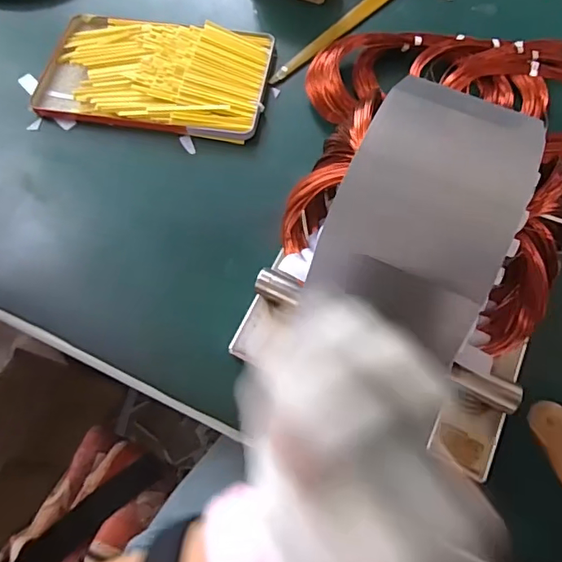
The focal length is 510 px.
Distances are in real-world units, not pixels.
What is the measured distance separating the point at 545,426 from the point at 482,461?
5.2 centimetres

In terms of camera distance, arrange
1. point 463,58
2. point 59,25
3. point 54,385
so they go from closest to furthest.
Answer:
1. point 463,58
2. point 59,25
3. point 54,385

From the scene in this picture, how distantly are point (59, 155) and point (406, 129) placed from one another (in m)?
0.34

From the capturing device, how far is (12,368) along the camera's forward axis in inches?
28.44

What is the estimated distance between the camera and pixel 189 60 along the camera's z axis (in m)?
0.44

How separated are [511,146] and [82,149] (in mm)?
359

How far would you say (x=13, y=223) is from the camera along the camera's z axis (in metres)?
0.42

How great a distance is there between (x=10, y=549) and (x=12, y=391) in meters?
0.23

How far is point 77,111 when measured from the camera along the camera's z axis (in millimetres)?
450

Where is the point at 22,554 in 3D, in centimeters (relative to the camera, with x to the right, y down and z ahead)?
(-24.0, 24.7, 55.3)

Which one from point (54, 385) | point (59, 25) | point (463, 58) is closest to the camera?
point (463, 58)

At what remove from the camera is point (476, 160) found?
206mm

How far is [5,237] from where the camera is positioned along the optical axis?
0.42m

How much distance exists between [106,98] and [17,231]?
0.13 meters

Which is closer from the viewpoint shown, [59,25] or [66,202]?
[66,202]

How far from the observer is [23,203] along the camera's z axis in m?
0.43

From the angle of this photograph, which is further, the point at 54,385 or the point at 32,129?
the point at 54,385

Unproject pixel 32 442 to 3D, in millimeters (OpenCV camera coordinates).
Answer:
(-342, 212, 790)

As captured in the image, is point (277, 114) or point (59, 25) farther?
point (59, 25)

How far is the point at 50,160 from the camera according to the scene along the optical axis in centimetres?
43.8

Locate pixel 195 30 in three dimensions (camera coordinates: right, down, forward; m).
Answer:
(-0.081, -0.240, 0.458)

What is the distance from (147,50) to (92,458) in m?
0.43

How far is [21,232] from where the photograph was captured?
0.42 meters
